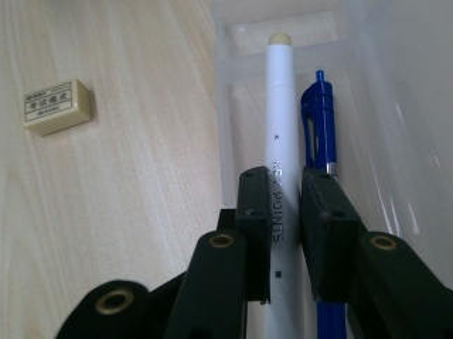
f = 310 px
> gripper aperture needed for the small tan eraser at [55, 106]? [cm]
2.3
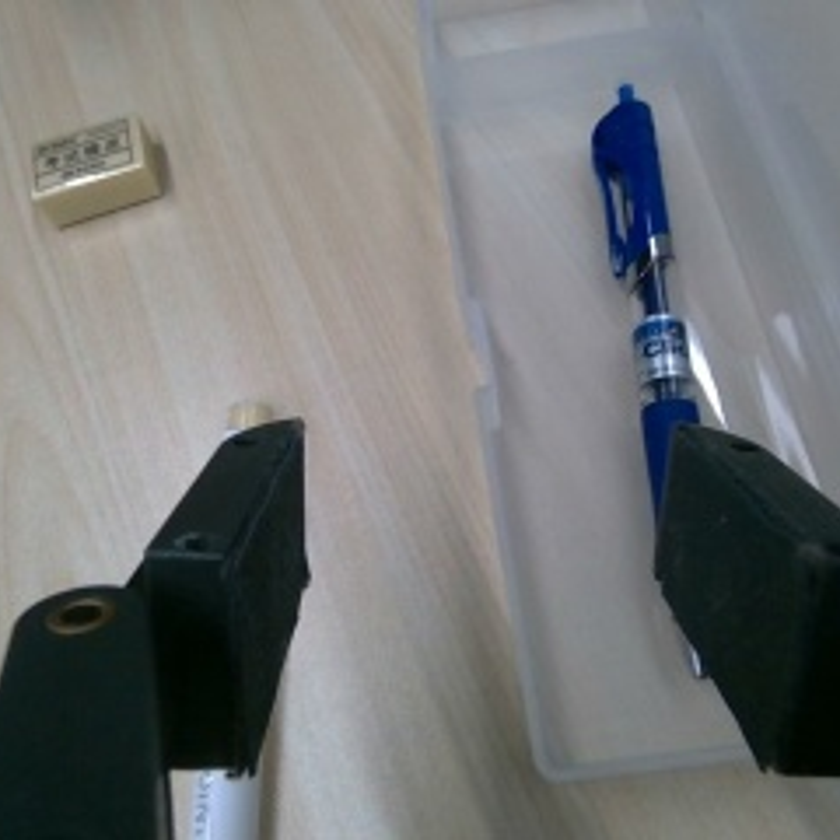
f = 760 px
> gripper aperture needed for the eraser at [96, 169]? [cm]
2.4
